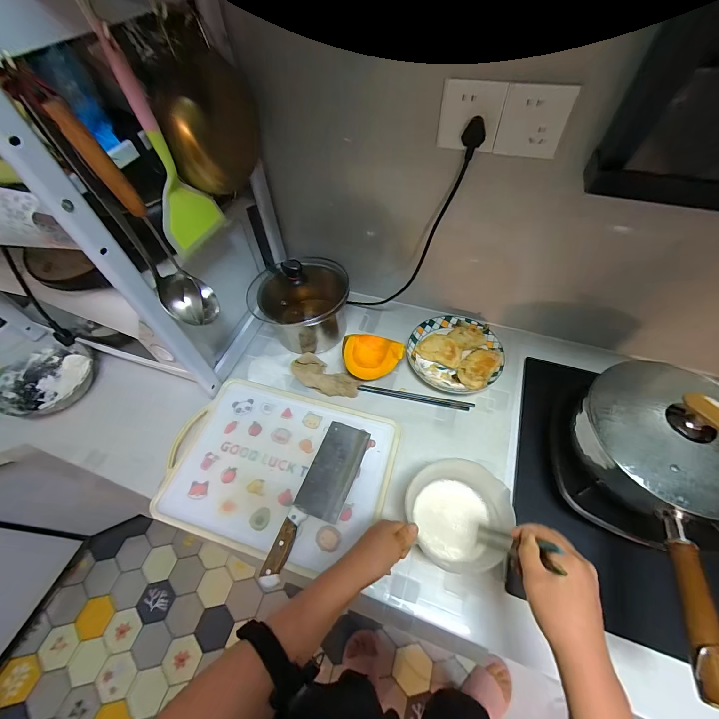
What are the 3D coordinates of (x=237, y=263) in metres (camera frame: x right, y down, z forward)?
(-0.264, -0.208, 0.719)

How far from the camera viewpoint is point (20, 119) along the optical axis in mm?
310

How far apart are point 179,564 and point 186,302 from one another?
1.07 m

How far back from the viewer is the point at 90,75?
15.42 inches

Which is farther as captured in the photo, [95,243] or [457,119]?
[457,119]

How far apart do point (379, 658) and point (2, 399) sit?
3.911 feet

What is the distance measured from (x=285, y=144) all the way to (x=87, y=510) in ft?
4.16

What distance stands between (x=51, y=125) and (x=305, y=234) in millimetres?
585

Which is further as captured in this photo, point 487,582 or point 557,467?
point 557,467

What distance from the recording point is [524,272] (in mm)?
921

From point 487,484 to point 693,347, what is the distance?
0.53 metres

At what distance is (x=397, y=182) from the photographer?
87.5 cm

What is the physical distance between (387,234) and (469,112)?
1.435ft

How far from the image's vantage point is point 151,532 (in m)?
1.22

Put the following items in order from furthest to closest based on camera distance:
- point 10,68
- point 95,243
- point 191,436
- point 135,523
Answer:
1. point 135,523
2. point 191,436
3. point 95,243
4. point 10,68

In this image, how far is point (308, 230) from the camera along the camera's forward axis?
34.43 inches

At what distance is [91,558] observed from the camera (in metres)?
1.11

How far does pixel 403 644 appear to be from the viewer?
40.71 inches

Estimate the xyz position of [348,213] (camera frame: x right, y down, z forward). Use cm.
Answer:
(-3.0, -39.6, 89.5)

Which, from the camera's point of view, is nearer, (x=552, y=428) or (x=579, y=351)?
(x=552, y=428)

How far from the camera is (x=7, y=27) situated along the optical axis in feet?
0.92

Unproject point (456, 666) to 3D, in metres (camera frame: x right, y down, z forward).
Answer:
(0.292, 0.922, 0.993)

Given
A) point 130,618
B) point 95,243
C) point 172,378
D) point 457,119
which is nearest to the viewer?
point 95,243
